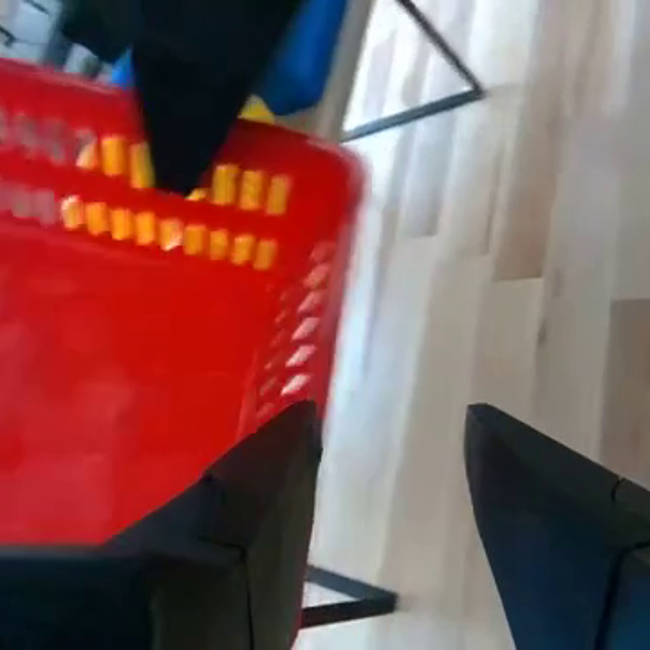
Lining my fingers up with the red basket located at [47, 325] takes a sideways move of 12.1cm to the left.
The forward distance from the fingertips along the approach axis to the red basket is 10.5cm.
